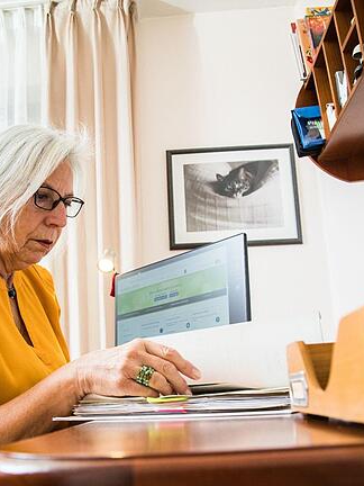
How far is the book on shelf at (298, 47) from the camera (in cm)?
197.4
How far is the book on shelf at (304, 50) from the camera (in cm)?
188.1
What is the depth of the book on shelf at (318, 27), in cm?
181.2
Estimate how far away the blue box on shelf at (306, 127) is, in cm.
178.0
